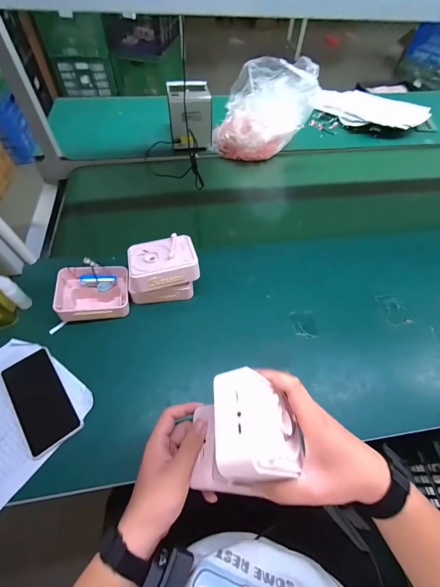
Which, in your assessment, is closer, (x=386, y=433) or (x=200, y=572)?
(x=200, y=572)

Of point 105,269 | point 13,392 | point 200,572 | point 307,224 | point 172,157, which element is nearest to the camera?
point 200,572

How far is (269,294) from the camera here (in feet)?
1.951

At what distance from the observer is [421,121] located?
97.6cm

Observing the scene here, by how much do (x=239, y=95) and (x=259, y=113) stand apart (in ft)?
0.433

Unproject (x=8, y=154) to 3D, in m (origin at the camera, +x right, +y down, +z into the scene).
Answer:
(-1.460, -0.960, 1.876)

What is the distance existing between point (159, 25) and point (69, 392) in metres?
2.737

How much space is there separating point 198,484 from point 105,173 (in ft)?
2.774

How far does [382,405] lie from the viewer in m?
0.473

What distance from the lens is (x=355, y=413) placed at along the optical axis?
1.508 ft

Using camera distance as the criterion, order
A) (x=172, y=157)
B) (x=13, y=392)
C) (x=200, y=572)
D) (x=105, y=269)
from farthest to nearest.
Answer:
(x=172, y=157), (x=105, y=269), (x=13, y=392), (x=200, y=572)

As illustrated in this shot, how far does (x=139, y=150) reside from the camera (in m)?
1.059

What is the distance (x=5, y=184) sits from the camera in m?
1.842

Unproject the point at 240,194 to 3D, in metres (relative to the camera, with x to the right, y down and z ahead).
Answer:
(0.070, -0.336, 0.921)

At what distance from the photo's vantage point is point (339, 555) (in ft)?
1.483

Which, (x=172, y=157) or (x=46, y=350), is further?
(x=172, y=157)

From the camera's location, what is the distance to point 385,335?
21.42 inches

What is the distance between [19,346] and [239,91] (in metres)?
0.930

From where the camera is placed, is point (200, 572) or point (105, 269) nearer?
point (200, 572)

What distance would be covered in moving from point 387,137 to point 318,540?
3.805 feet

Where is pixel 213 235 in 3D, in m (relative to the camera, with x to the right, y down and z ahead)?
(-0.017, -0.150, 0.698)

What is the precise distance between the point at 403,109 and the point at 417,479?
1218 millimetres

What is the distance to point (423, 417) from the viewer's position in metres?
0.465
